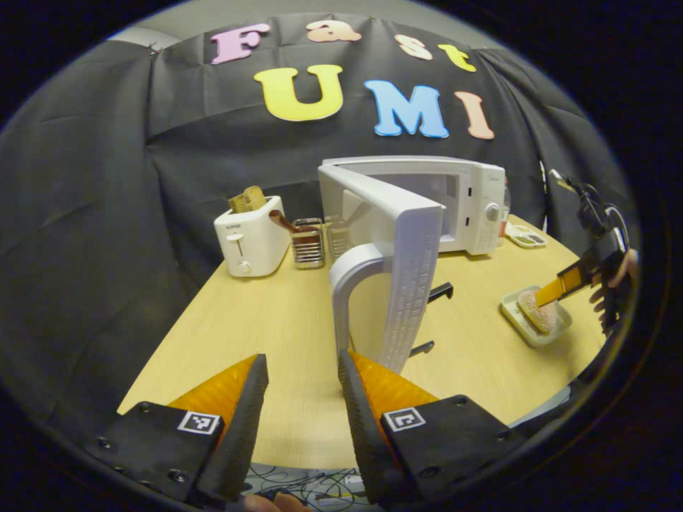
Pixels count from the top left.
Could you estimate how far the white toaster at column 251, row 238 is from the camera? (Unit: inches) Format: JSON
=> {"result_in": 18.8}
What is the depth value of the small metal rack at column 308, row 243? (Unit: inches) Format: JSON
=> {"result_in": 21.1}
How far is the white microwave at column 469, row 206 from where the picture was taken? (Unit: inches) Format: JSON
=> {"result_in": 18.7}
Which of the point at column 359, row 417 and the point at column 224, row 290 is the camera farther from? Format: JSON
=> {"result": "point at column 224, row 290"}
